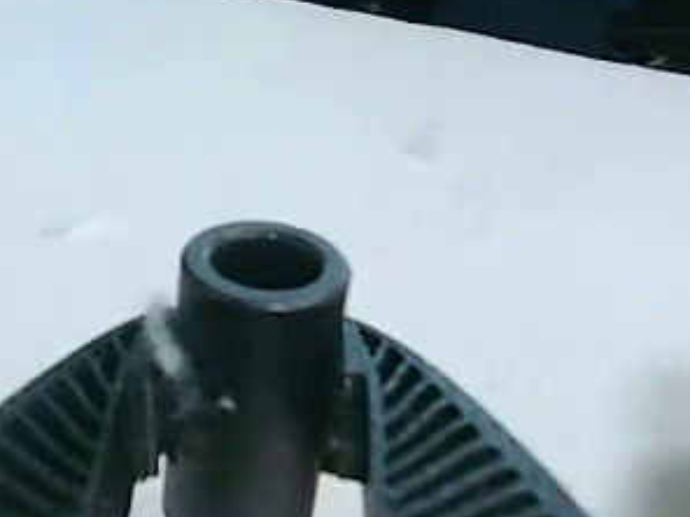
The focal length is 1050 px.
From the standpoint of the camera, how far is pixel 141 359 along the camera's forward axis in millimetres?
122

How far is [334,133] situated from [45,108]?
0.407ft

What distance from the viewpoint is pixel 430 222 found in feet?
1.252

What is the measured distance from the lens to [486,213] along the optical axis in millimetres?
390

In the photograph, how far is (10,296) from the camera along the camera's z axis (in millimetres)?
335

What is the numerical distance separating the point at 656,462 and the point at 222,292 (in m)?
0.214

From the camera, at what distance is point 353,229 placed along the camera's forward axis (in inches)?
14.79

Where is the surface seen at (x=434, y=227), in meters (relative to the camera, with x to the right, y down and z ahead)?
(0.032, -0.011, 0.380)

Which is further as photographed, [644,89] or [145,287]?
[644,89]

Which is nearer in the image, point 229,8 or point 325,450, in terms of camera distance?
point 325,450

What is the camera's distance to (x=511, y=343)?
33.2 cm

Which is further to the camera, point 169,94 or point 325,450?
point 169,94

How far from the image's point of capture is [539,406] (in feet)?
1.024

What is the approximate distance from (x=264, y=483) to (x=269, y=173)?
284 millimetres

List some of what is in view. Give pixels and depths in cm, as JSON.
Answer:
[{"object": "black sleeve", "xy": [255, 406], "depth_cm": 12.1}]

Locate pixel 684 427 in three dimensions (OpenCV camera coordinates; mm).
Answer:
(95, 47, 309)

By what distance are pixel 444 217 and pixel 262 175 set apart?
0.072 metres

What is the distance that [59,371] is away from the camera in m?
0.117
